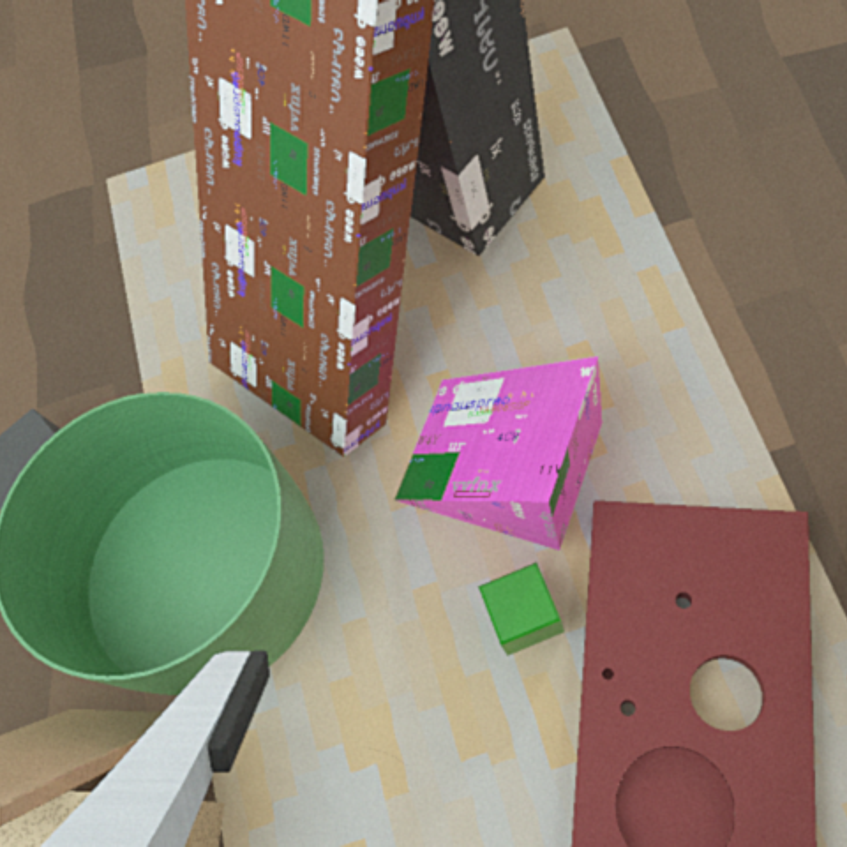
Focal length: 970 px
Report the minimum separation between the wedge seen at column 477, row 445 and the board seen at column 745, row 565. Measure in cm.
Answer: 0.7 centimetres
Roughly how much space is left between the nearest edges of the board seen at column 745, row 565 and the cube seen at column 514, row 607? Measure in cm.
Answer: 0.8 centimetres
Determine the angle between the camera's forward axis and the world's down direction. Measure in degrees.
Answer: 26°
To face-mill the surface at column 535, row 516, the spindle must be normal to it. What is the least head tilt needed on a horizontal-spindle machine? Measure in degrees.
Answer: 0°
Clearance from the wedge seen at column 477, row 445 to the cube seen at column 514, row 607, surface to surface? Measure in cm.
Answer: 1.2 centimetres
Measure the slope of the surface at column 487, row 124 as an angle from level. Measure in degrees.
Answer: 90°
